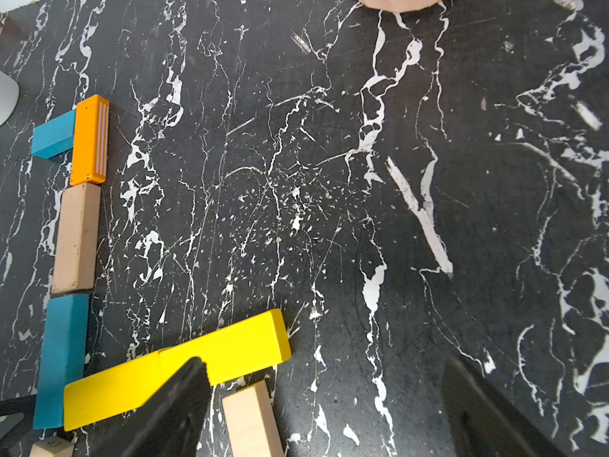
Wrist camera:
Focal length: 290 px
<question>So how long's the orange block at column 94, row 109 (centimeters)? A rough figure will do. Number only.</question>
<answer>9</answer>
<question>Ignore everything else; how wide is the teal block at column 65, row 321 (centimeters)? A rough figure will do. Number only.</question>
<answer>3</answer>
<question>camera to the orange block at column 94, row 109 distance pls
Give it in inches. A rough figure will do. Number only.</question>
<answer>11</answer>
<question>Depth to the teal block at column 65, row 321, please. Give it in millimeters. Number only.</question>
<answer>232</answer>
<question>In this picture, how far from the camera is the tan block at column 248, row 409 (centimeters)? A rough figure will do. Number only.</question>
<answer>18</answer>
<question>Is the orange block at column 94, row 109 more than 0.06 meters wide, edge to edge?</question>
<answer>no</answer>
